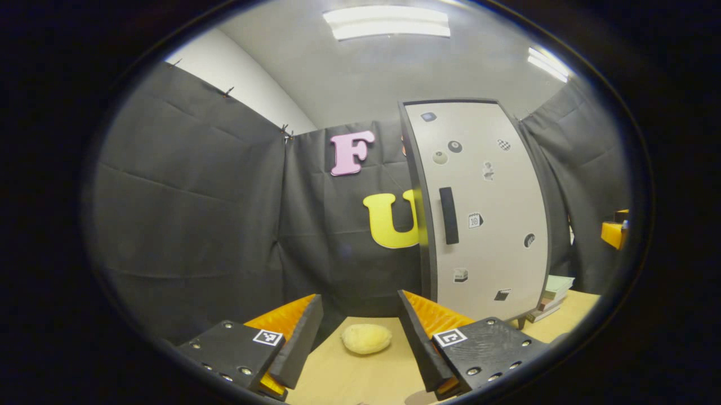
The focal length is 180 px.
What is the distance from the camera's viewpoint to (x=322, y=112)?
2.867m

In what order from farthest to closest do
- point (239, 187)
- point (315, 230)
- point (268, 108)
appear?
1. point (268, 108)
2. point (315, 230)
3. point (239, 187)

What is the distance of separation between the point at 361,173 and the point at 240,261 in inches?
41.88

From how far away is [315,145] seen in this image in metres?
1.436

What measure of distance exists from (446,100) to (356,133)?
0.956 meters

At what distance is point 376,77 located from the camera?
1.930 metres

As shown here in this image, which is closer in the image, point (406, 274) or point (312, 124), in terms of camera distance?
point (406, 274)

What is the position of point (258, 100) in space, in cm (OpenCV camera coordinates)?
(-130.1, -152.2, 165.0)

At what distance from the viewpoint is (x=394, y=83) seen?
1.998m

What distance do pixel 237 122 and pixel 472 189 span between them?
4.661 feet

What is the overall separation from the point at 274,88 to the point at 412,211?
110.04 inches

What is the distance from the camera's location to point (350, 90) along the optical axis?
2279 millimetres

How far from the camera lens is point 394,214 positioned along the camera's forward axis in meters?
1.113

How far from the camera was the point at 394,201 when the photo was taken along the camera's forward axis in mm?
1139

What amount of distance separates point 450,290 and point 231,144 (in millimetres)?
1399

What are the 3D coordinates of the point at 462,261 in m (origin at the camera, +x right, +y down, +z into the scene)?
(0.279, 0.175, 0.417)

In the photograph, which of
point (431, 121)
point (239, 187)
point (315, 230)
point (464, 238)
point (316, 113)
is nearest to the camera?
point (464, 238)

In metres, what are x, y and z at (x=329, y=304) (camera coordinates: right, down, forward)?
(-0.214, 0.778, 1.062)

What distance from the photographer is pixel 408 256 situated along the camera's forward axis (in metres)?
1.016

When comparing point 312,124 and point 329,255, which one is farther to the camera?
point 312,124

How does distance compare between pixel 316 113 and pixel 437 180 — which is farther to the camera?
pixel 316 113

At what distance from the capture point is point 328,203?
49.86 inches

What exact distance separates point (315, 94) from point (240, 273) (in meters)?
3.011
